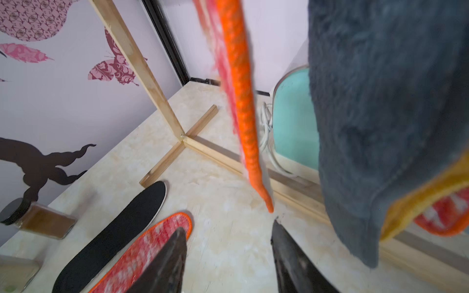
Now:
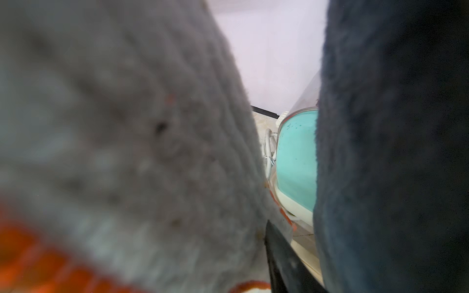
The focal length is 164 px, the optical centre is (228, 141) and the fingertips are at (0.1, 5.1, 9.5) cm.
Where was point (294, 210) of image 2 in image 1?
[290, 168]
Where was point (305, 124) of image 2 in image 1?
[296, 82]
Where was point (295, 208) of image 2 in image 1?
[291, 166]
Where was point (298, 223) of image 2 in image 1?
[295, 180]
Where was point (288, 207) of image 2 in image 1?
[284, 165]
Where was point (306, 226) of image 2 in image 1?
[302, 181]
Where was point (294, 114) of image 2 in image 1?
[286, 76]
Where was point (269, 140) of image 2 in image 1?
[265, 110]
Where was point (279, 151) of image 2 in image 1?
[275, 114]
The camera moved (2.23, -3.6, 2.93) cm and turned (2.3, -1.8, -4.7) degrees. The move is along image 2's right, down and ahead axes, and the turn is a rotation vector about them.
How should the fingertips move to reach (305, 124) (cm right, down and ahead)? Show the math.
In image 1: (296, 82)
Lens distortion: small, but non-square pixels can throw off triangulation
Depth by eye ≈ 17.1 cm
Right of the camera ≈ 8.0 cm
Down from the camera ≈ -1.6 cm
From the fingertips = (right, down, depth) - fingertips = (8.0, -1.6, 17.1) - (0.1, 5.1, 9.5) = (7.9, -6.7, 7.6) cm
Would closing now pinch that exact spot? no
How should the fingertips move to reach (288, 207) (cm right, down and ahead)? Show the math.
In image 1: (284, 165)
Lens distortion: small, but non-square pixels can throw off triangulation
Depth by eye ≈ 26.6 cm
Right of the camera ≈ 9.7 cm
Down from the camera ≈ 10.0 cm
From the fingertips = (right, down, depth) - fingertips = (9.7, 10.0, 26.6) - (0.1, 5.1, 9.5) = (9.6, 4.9, 17.1) cm
Would closing now pinch that exact spot? no
